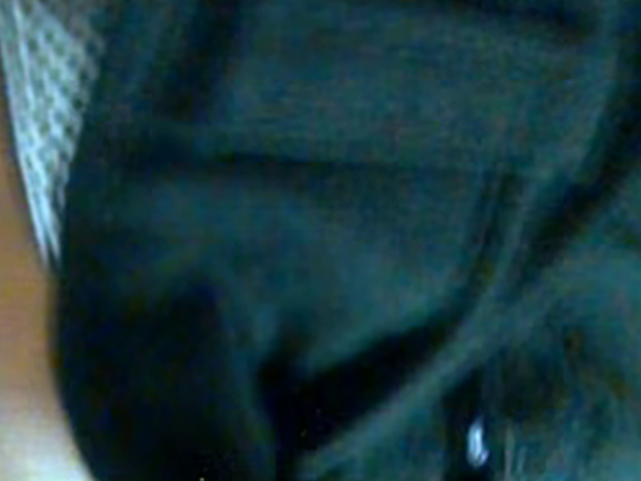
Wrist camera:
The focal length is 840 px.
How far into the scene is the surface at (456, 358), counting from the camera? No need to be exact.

0.19 m

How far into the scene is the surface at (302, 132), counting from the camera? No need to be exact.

0.14 m

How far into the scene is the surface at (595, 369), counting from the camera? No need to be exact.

0.22 m

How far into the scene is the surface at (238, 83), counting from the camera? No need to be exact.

0.13 m

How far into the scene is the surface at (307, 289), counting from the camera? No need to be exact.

0.16 m

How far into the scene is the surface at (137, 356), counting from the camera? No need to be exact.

0.14 m

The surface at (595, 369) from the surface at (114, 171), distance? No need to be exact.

0.15 m

